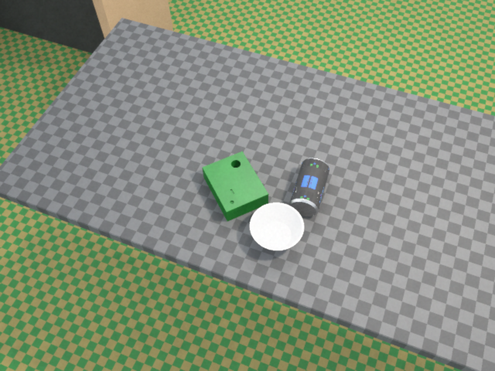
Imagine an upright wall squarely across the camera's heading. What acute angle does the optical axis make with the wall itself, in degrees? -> about 33 deg
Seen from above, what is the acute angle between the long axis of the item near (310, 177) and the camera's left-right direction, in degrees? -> about 73 deg
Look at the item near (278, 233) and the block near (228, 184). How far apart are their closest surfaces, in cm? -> about 2.3cm
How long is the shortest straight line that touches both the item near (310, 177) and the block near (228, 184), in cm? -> about 4.9cm
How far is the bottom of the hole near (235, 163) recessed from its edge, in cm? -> about 2.6cm
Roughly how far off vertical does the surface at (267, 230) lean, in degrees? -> about 89 deg
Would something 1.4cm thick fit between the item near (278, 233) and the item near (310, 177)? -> no
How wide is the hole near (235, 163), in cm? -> about 2.2cm
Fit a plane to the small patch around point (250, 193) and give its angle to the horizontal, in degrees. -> about 0 deg
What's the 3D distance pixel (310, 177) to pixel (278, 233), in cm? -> about 14.3cm
